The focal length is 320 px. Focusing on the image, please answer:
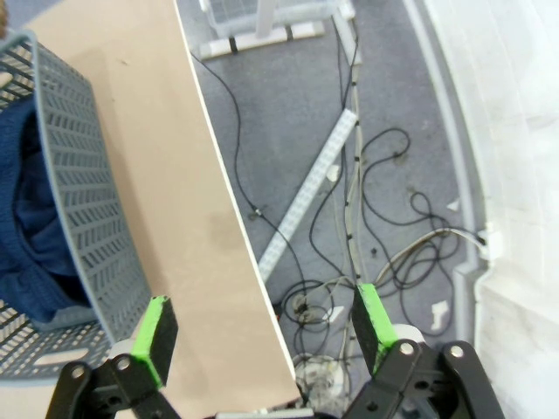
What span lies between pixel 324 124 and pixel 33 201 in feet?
3.68

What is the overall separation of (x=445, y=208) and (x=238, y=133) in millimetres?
944

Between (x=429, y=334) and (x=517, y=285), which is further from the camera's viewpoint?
(x=429, y=334)

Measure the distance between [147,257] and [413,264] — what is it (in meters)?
1.23

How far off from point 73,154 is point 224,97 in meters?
1.01

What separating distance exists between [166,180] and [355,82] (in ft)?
3.59

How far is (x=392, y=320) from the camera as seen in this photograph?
1334 millimetres

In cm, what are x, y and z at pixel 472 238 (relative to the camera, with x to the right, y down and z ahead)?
(87.8, 9.2, 126.9)

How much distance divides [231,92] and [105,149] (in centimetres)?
94.3

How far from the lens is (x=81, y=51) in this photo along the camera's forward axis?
0.949 feet

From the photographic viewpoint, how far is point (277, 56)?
1.15 metres

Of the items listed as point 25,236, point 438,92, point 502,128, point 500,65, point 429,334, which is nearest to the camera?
point 25,236

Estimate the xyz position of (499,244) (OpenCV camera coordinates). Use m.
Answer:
(0.971, 0.116, 1.171)

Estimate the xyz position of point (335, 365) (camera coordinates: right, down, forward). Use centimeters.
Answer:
(25.1, 65.2, 130.2)

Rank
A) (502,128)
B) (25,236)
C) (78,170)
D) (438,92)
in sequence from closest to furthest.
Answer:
1. (25,236)
2. (78,170)
3. (502,128)
4. (438,92)

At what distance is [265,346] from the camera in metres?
0.35

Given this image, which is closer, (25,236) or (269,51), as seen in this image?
(25,236)

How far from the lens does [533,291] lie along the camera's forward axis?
37.58 inches

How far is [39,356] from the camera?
0.836 feet

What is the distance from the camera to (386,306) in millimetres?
1321

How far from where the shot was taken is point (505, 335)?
1.06 metres

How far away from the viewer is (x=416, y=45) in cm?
118.2
